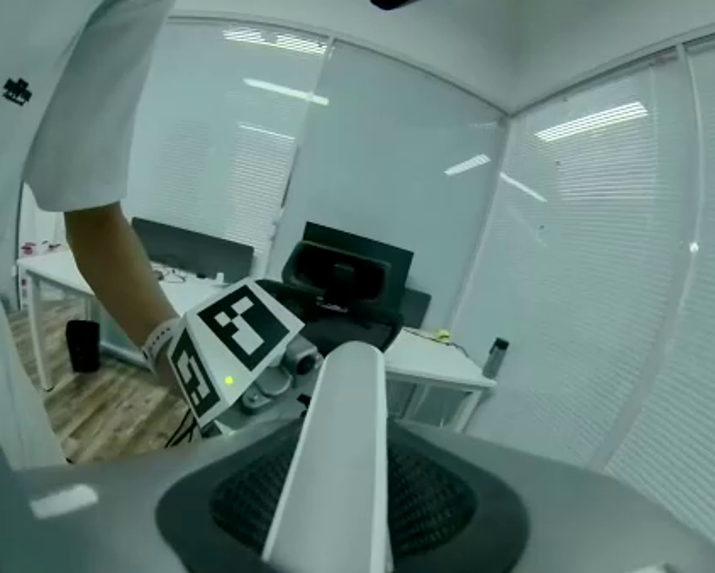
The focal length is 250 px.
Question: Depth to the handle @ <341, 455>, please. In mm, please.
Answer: About 76 millimeters.

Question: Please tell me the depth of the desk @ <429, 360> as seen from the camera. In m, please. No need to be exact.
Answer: About 1.20 meters.

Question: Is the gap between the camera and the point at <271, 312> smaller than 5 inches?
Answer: No.

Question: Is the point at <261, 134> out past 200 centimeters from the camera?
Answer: No.

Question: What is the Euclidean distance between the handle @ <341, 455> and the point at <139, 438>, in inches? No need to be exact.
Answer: About 63 inches.

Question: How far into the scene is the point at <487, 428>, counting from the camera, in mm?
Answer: About 1118 millimeters.

